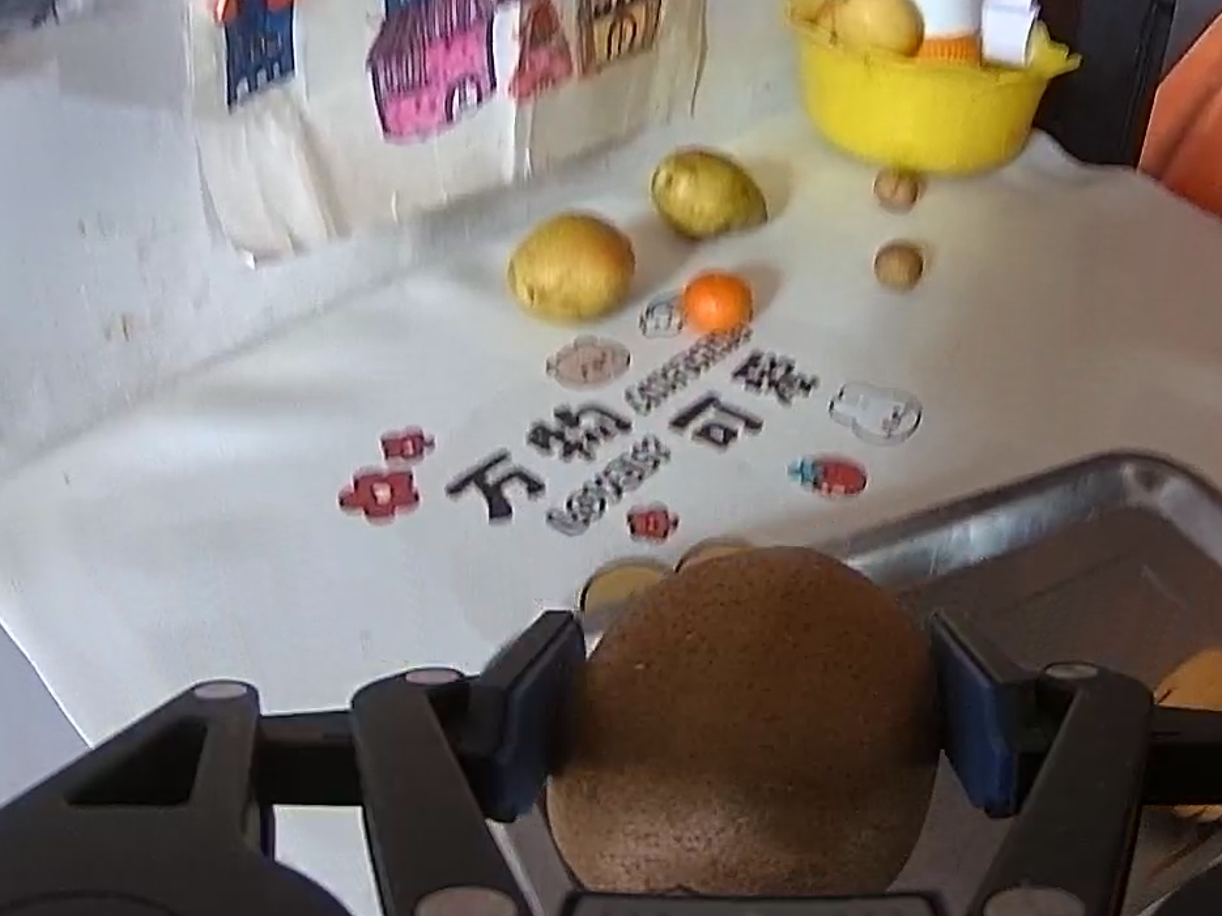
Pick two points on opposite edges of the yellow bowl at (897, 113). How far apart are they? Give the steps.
Real size ≈ 16.9 cm
Opposite edges: (800, 71), (1036, 108)
Size in pixels = √((1036 − 800)² + (108 − 71)²) = 239 px
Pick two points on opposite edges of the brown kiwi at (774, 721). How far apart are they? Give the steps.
Real size ≈ 5.0 cm
Opposite edges: (570, 718), (936, 725)
Size in pixels = √((936 − 570)² + (725 − 718)²) = 366 px
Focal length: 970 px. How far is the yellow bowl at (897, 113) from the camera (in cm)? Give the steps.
Depth = focal length × real size / size in pixels = 970 × 16.9 / 239 = 68.6 cm
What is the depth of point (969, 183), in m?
0.682
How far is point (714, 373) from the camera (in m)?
0.451
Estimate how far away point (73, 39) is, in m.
0.292
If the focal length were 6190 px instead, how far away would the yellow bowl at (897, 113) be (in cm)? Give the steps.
Depth = focal length × real size / size in pixels = 6190 × 16.9 / 239 = 437.7 cm
